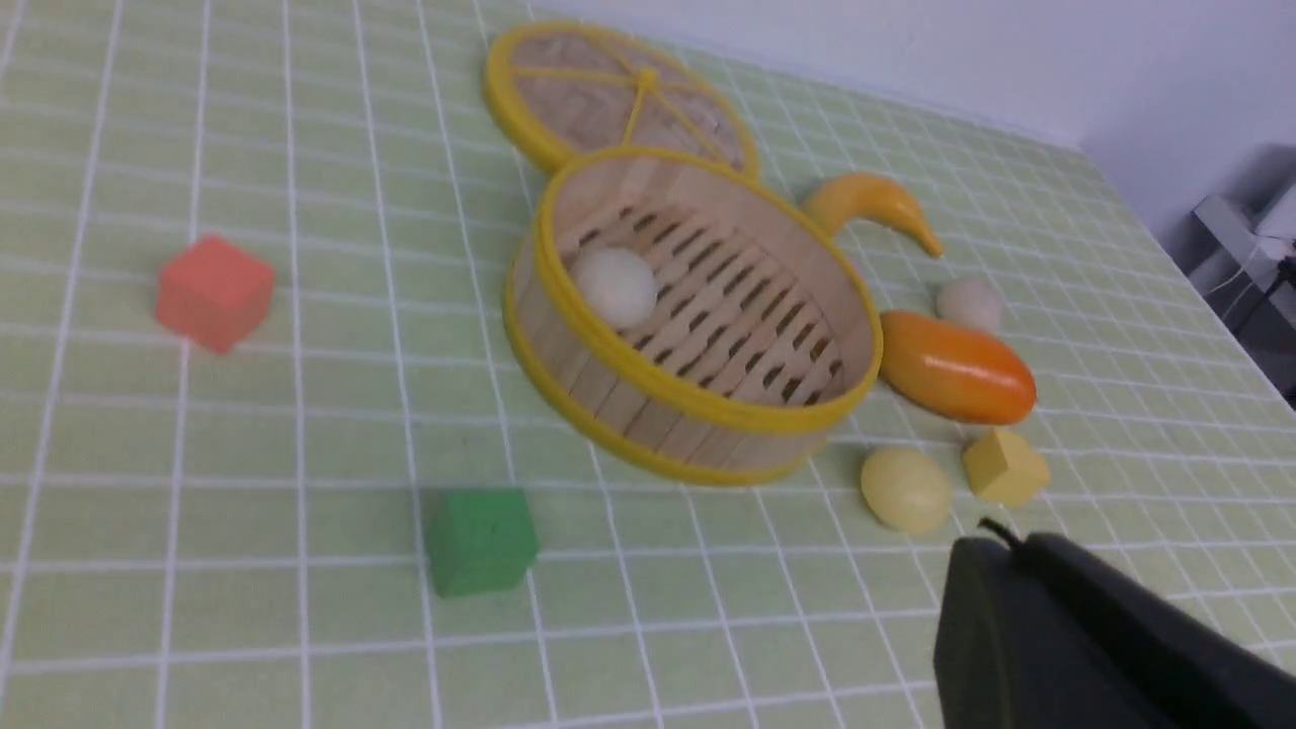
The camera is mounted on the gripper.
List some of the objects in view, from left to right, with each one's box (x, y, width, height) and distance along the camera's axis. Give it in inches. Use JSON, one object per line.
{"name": "red block", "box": [156, 235, 118, 119], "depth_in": 15.7}
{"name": "green block", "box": [425, 488, 114, 109], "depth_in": 14.8}
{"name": "brown basket lid", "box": [485, 22, 272, 154], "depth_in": 26.1}
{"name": "brown basket", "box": [505, 148, 376, 335], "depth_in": 22.0}
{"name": "white ball", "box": [570, 248, 88, 82], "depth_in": 19.0}
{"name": "yellow banana", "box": [801, 173, 143, 85], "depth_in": 29.9}
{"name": "beige round object", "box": [861, 448, 92, 87], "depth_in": 20.4}
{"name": "orange oblong object", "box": [880, 310, 157, 115], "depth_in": 23.5}
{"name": "white ball", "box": [937, 277, 66, 56], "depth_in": 27.9}
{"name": "yellow block", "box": [962, 427, 88, 79], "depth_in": 22.4}

